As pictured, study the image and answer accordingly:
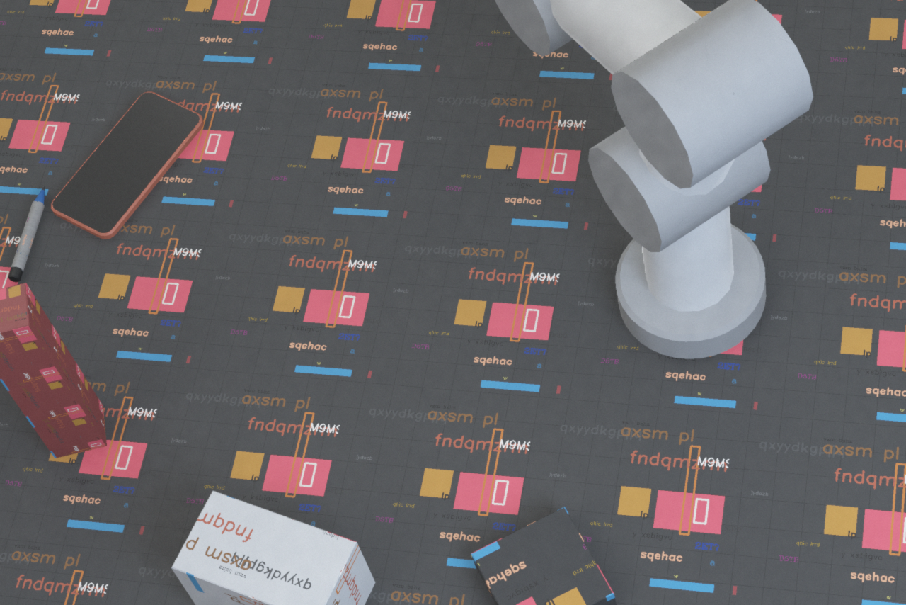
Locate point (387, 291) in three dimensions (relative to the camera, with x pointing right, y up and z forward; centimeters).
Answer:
(-5.4, 0.9, 167.6)

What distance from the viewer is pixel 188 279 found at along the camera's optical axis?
1.713 metres

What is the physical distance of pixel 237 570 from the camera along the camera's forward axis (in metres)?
1.480

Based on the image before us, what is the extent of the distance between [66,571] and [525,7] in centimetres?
56.3

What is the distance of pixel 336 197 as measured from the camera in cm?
173.4

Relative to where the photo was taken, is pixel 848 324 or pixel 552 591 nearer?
pixel 552 591

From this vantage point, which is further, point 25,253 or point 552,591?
point 25,253

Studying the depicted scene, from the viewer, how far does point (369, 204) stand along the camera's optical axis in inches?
67.89

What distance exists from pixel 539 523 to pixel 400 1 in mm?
553

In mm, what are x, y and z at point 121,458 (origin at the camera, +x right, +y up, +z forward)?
(-266, -125, 1632)

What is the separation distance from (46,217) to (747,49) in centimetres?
72.7

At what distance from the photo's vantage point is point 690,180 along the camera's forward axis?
1312 millimetres

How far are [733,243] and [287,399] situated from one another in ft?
1.242

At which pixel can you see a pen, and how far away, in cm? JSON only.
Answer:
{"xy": [27, 238], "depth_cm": 174.9}

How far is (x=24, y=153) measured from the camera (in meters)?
1.811

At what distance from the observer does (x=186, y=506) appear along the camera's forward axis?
160.0 centimetres

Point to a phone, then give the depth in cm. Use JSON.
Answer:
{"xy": [127, 165], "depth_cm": 177.6}

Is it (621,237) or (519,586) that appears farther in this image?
(621,237)

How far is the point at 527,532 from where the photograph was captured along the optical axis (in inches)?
59.63
